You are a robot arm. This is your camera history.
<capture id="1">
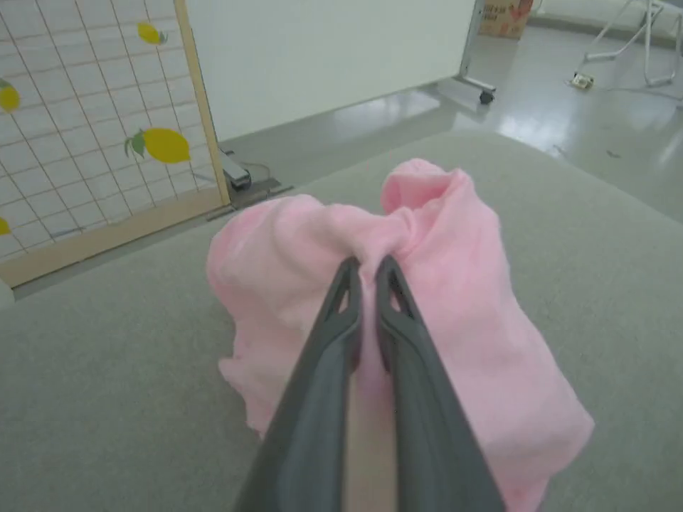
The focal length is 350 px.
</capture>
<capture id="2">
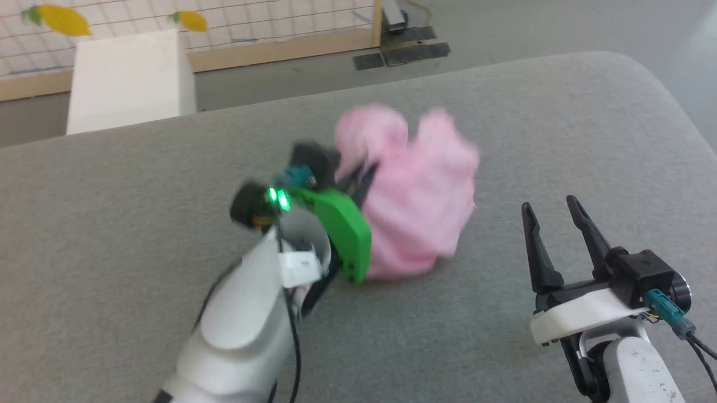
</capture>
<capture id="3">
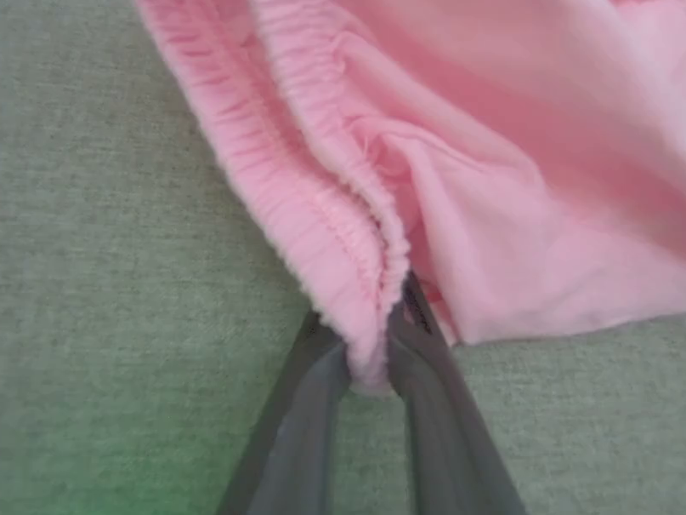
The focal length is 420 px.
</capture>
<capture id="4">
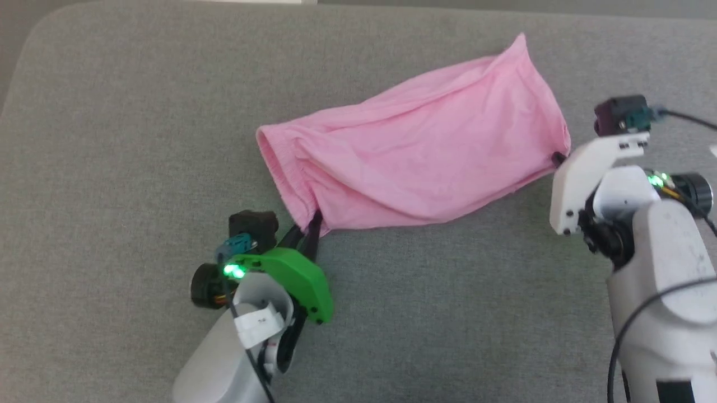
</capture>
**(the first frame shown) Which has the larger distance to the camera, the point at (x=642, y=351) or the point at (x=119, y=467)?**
The point at (x=642, y=351)

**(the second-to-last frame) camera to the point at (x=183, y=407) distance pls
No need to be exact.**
0.09 m

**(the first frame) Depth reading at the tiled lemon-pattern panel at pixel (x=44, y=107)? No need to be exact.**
0.56 m

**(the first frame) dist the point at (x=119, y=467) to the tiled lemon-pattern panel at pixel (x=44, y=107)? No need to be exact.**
0.63 m

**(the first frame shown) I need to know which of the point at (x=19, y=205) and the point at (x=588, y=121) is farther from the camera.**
The point at (x=588, y=121)

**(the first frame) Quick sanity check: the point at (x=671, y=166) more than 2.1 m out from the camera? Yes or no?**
No

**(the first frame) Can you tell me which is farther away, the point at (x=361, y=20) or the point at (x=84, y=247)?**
The point at (x=361, y=20)

